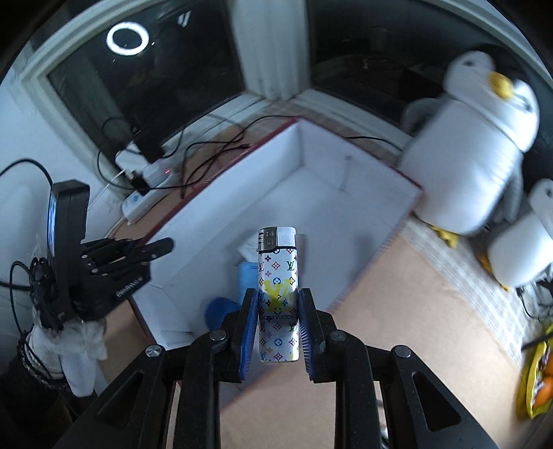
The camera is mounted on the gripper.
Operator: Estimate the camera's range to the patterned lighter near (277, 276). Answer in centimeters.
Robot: Roughly 11.7 cm.
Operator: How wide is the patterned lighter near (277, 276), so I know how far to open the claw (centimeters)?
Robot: It measures about 2.1 cm.
